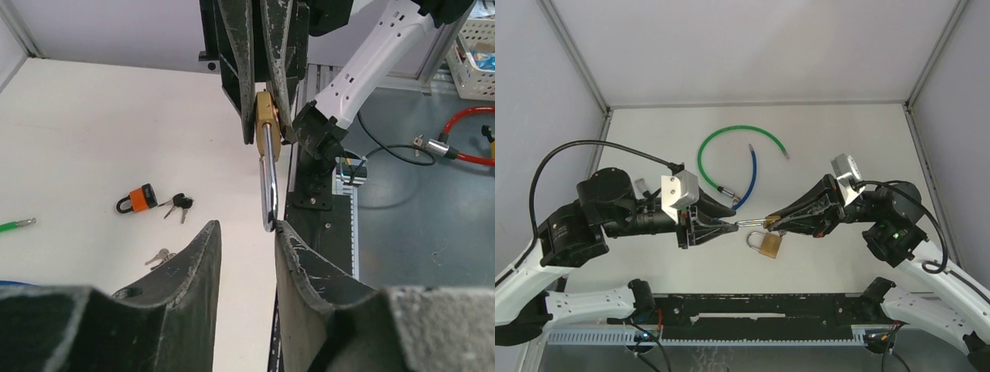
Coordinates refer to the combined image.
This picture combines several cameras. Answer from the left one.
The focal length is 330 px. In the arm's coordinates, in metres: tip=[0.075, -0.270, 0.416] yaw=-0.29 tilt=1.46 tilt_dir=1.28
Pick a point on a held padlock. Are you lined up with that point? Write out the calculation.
Held padlock: pixel (267, 116)
Going straight down, the gripper lands at: (251, 350)
Error right in the picture ≈ 0.009 m
Error up in the picture ≈ 0.057 m
Picture right, in the arm's axes = (cos(yaw), sin(yaw)) = (cos(-0.29), sin(-0.29)) = (0.958, -0.286)
Picture up, in the arm's axes = (-sin(yaw), cos(yaw)) = (0.286, 0.958)
Move = error right × picture right + error up × picture up = 0.009 × (0.958, -0.286) + 0.057 × (0.286, 0.958) = (0.025, 0.052) m
Goal = tip + move = (0.075, -0.270) + (0.025, 0.052) = (0.100, -0.218) m
Length of the move = √(0.025² + 0.052²) = 0.058 m
Lined up (within 0.02 m)? 0.058 ≥ 0.02, so no
